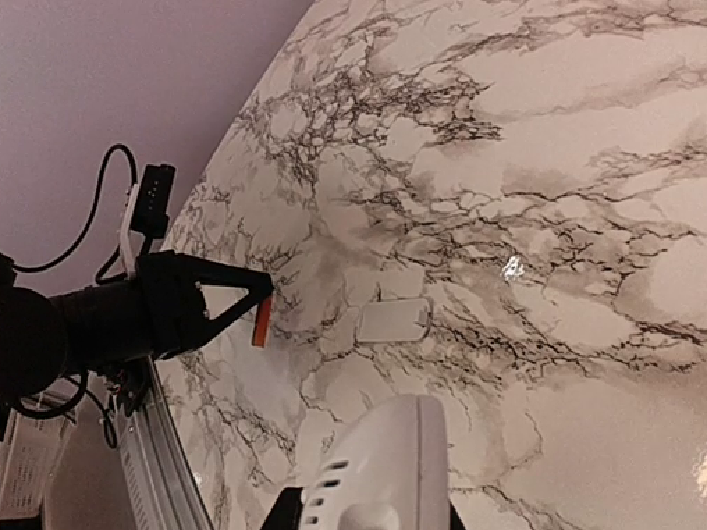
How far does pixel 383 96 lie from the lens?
1.435 feet

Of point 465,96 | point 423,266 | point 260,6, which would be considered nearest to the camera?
point 423,266

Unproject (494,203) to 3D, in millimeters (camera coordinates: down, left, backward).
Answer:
(-38, -88, -289)

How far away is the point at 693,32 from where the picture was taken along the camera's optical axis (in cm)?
21.7

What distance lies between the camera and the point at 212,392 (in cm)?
44.4

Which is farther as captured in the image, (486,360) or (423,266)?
(423,266)

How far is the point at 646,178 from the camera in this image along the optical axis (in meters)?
0.22

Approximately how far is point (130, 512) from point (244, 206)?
1.316 ft

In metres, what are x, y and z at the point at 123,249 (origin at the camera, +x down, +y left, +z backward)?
(-0.011, 0.161, -0.310)

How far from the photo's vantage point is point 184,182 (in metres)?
0.80

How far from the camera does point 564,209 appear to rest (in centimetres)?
25.1

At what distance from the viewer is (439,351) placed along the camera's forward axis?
0.28 meters

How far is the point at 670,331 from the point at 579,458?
7.1cm

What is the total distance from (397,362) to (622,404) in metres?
0.14

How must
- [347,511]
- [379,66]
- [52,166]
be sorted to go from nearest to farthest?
[347,511] → [379,66] → [52,166]

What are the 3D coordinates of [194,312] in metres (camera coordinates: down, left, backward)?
(0.032, 0.108, -0.312)

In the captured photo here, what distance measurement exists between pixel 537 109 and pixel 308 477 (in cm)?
29.4

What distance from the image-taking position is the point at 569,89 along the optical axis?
0.910ft

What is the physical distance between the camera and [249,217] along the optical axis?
54.0cm

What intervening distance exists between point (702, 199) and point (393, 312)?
201 mm

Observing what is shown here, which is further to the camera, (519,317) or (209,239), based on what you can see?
(209,239)

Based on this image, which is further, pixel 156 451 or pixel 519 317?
pixel 156 451

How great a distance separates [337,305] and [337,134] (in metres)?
0.20
